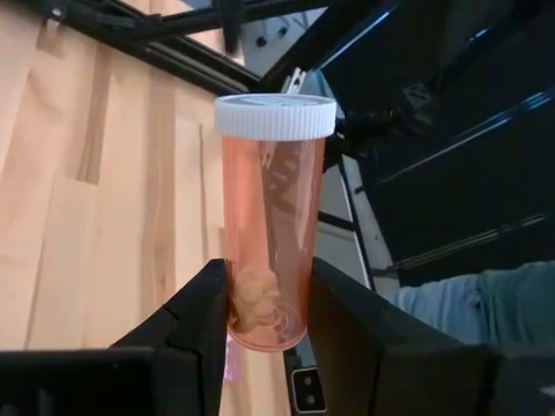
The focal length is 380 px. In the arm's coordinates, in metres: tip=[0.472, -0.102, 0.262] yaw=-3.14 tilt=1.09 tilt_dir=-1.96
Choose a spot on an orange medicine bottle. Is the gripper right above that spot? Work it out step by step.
Orange medicine bottle: at (267, 220)
Where the gripper would land: (44, 396)
Error right in the image ≈ -0.020 m, ignoring height (the point only appears right of the landing spot because of the viewpoint)
Error up in the image ≈ -0.002 m
Image right, in the arm's axes = (cos(yaw), sin(yaw)) = (cos(-3.14), sin(-3.14)) = (-1.000, -0.002)
Image up, in the arm's axes = (-sin(yaw), cos(yaw)) = (0.002, -1.000)
Move = error right × image right + error up × image up = -0.020 × (-1.000, -0.002) + (-0.002) × (0.002, -1.000) = (0.020, 0.002) m
Goal = tip + move = (0.472, -0.102) + (0.020, 0.002) = (0.492, -0.100) m
Length of the move = √(0.020² + 0.002²) = 0.02010 m
Lined up (within 0.02 m)? 0.02010 ≥ 0.02, so no
